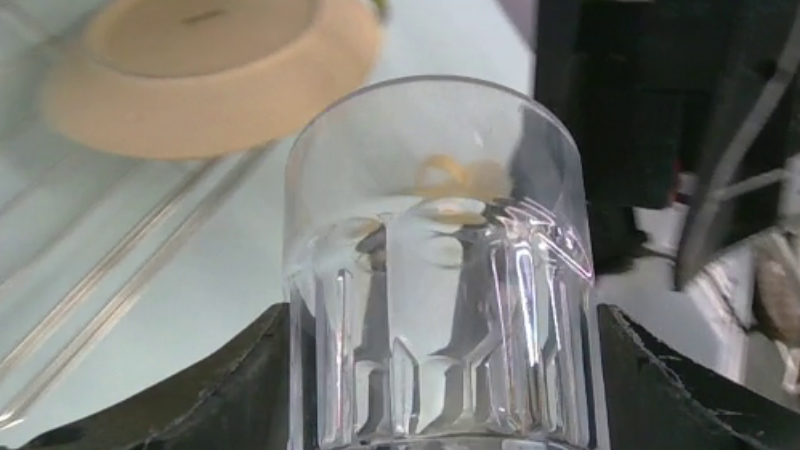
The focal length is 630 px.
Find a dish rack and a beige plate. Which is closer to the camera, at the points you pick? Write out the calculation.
Dish rack: at (60, 231), depth ≈ 38.6 cm
Beige plate: at (209, 63), depth ≈ 33.8 cm
Comparison: 33.8 < 38.6
Closer to the camera: beige plate
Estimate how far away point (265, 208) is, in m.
0.50
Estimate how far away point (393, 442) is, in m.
0.10
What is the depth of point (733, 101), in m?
0.21
